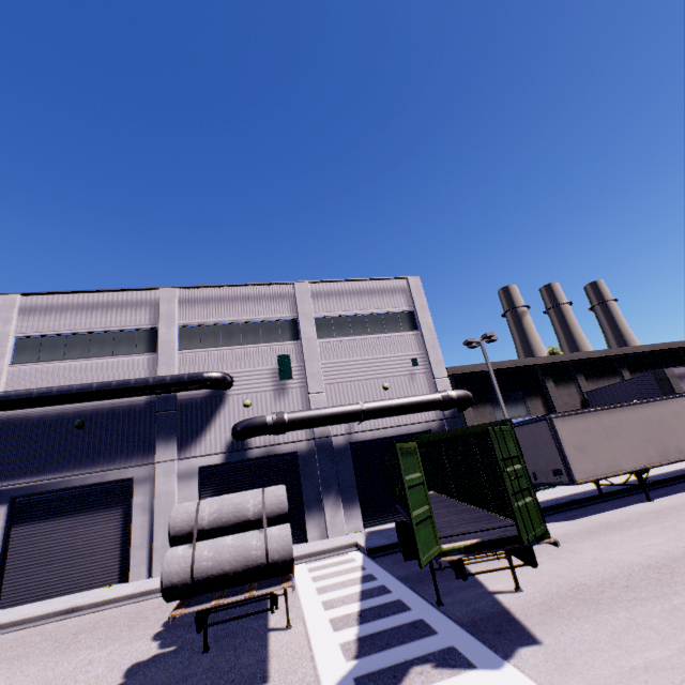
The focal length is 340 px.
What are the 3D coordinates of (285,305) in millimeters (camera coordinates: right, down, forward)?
(-3647, -2352, 21812)

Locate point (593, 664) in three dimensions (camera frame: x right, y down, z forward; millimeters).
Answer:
(3696, 4736, 5043)

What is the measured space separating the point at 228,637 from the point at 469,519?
6492mm

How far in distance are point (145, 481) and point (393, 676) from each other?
15.4 m

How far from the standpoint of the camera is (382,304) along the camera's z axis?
2322cm

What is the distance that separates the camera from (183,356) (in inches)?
763

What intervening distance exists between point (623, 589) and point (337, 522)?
41.6 feet

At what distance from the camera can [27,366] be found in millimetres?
17719

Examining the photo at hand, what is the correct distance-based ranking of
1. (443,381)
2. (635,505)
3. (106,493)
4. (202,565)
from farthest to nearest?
(443,381)
(106,493)
(635,505)
(202,565)

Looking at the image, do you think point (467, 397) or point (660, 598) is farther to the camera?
point (467, 397)

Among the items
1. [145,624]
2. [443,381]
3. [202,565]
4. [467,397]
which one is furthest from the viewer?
[443,381]

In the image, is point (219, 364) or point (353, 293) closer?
point (219, 364)

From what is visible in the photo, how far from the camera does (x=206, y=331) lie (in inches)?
801

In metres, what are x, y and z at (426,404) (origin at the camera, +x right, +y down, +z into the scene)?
(4.77, 3.50, 19.45)

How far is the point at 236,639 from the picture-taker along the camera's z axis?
8062 millimetres

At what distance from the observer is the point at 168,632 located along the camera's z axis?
30.5 feet

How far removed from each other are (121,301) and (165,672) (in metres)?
18.3

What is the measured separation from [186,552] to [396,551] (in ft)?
31.1

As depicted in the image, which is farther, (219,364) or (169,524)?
(219,364)

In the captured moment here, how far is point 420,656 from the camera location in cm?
602

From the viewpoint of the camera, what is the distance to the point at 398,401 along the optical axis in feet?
63.0

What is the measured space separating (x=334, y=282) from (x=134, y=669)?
19668 mm

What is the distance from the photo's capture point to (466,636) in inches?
253
